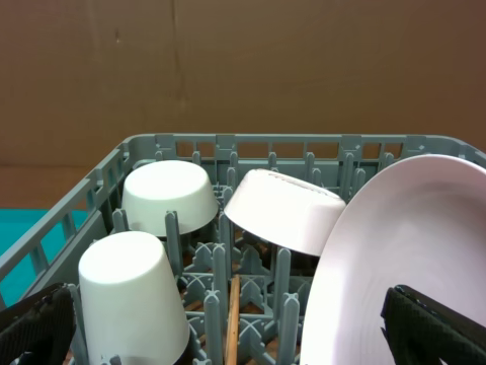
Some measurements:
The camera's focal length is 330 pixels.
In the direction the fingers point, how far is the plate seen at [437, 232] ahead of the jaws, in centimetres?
7.9 cm
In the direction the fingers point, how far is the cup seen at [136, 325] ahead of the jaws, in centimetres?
8.2 cm
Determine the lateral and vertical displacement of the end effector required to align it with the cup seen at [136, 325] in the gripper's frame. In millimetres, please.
left: 61 mm, down: 103 mm
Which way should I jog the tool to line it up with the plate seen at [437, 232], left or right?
right
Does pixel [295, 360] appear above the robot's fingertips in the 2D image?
no
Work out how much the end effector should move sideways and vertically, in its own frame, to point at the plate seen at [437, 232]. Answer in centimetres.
right: 11.3 cm, down: 2.8 cm
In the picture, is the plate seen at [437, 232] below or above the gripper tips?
above
